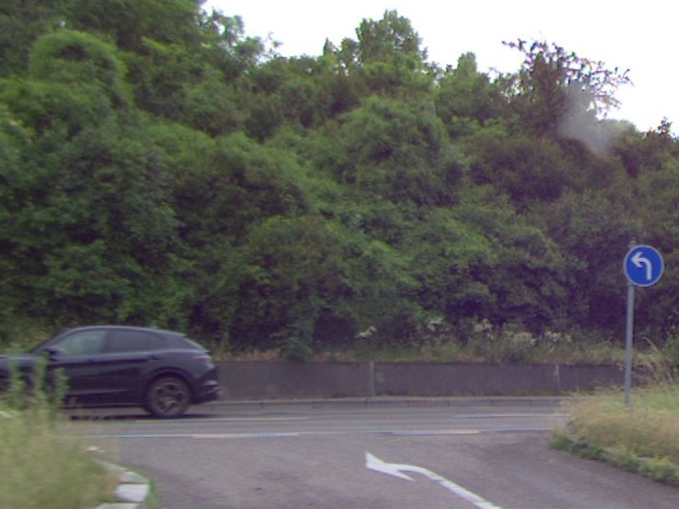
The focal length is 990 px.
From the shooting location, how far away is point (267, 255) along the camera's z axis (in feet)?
78.2

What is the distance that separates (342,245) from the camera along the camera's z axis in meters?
25.4

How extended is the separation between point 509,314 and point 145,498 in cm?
1799

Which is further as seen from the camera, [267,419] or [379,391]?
[379,391]

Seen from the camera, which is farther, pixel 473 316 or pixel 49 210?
pixel 473 316

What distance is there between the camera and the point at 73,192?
23.3 m

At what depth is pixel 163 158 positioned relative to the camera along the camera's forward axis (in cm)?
2577

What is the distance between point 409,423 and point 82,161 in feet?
37.3

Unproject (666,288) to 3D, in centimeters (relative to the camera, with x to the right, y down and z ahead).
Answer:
(935, 84, 2746)

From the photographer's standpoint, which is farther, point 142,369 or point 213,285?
point 213,285

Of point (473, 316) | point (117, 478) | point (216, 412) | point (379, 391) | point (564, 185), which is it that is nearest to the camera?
point (117, 478)

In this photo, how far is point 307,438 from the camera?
1389 cm

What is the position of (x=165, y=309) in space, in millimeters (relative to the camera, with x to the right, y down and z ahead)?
(-3894, 1270, 23874)

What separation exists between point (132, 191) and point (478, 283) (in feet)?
27.5

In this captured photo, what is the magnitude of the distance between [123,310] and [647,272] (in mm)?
13524

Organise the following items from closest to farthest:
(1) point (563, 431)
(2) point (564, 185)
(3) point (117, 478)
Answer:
(3) point (117, 478) < (1) point (563, 431) < (2) point (564, 185)

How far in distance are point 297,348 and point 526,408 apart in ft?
19.9

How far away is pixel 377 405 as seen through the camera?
19865 mm

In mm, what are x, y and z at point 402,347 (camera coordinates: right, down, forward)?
(1547, 2201, 24548)

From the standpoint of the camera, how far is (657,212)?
30.0m

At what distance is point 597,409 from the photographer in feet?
45.0

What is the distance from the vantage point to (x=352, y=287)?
2462 cm

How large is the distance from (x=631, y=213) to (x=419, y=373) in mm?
8056
